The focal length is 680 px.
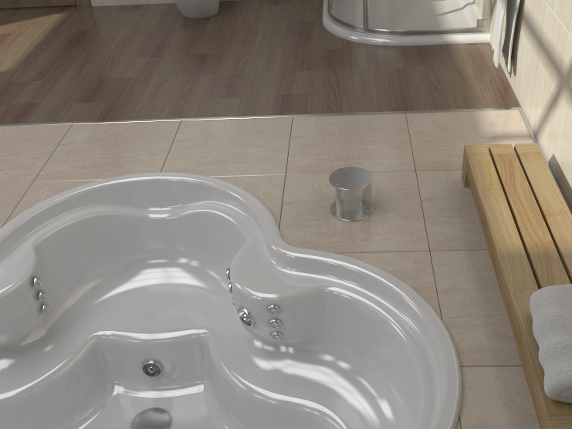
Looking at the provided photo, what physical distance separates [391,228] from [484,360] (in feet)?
2.10

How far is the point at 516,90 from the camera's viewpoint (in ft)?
10.1

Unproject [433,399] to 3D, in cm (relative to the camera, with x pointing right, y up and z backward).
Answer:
(38, -48, -176)

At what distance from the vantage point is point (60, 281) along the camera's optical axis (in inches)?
104

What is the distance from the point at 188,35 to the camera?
13.1 ft

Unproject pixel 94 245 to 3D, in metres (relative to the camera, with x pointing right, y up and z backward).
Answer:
(-0.74, -0.12, -2.70)

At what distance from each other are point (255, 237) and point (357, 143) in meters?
0.68

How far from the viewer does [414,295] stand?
6.53 feet

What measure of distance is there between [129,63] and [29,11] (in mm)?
1312

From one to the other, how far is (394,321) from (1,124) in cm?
213

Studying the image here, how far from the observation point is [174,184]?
2668 millimetres

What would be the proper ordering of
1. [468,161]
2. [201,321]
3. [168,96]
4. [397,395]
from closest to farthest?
[397,395] < [468,161] < [201,321] < [168,96]

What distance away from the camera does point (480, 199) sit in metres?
2.18

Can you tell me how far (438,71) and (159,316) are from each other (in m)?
1.80

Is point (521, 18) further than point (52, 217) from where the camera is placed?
Yes

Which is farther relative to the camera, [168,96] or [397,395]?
[168,96]

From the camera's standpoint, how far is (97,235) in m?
2.68

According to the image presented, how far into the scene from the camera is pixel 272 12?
425 cm

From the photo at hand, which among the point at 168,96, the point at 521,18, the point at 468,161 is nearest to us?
the point at 468,161

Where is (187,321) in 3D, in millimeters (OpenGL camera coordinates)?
(-371, -403, -2588)

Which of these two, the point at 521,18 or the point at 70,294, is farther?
the point at 521,18

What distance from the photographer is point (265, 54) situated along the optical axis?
12.1ft

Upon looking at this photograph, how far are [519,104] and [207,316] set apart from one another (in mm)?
1645
